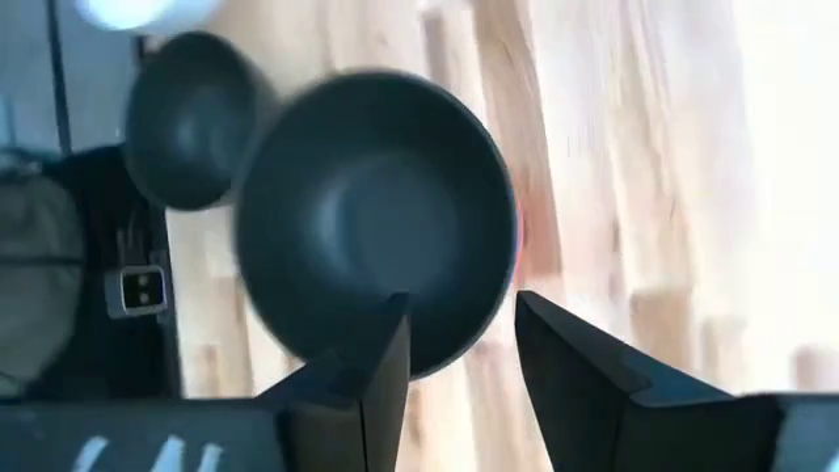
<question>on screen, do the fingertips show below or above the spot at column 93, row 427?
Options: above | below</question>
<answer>above</answer>
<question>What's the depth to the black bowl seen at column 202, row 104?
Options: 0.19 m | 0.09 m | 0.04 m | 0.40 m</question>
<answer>0.40 m</answer>
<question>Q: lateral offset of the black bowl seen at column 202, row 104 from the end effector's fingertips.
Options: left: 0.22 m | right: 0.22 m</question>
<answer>left: 0.22 m</answer>
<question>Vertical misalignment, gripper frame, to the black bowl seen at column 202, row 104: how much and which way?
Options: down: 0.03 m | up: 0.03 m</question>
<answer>up: 0.03 m</answer>
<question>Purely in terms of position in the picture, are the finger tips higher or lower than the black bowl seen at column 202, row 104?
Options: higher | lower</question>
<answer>lower</answer>
